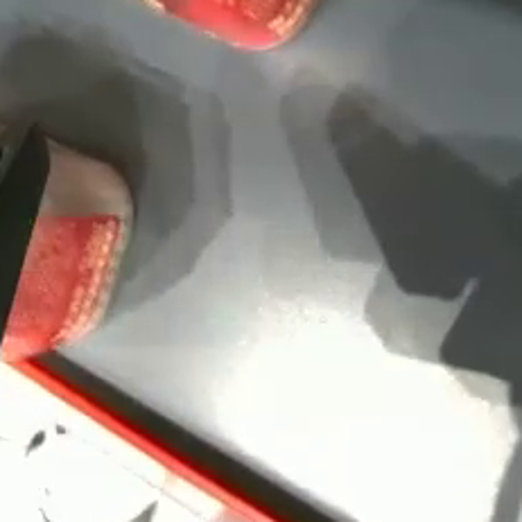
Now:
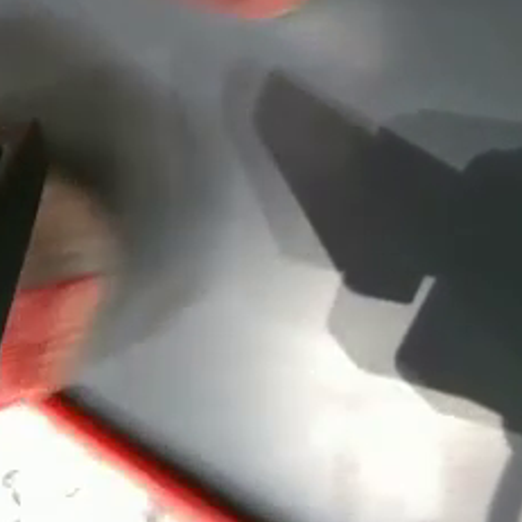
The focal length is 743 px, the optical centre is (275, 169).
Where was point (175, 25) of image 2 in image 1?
[181, 53]
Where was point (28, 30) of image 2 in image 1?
[51, 55]
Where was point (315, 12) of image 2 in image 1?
[299, 44]
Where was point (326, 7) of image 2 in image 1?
[308, 40]
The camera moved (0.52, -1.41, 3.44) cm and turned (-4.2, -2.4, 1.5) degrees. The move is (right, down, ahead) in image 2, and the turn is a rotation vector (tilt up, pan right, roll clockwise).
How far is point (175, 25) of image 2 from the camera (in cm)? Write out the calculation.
Same point in image 1: (181, 53)
Lens distortion: small
Without the rotation = (181, 53) rotated by (4.2, 2.4, -1.5) degrees = (208, -1)
Shift in x = 208 - 175 = 33 px
Pixels from centre = 208 - 275 = -67 px
Depth = (focal length * move right - pixels from centre * move ahead) / shift = (743 * 0.52 - (-67) * 3.44) / 33 = (386.36 - (-230.48)) / 33 = 616.84 / 33 = 18.7 cm
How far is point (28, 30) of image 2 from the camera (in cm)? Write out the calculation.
Same point in image 1: (51, 55)
Lens distortion: small
Without the rotation = (51, 55) rotated by (4.2, 2.4, -1.5) degrees = (78, 6)
Shift in x = 78 - 28 = 50 px
Pixels from centre = 78 - 275 = -197 px
Depth = (focal length * move right - pixels from centre * move ahead) / shift = (743 * 0.52 - (-197) * 3.44) / 50 = (386.36 - (-677.68)) / 50 = 1064.04 / 50 = 21.3 cm
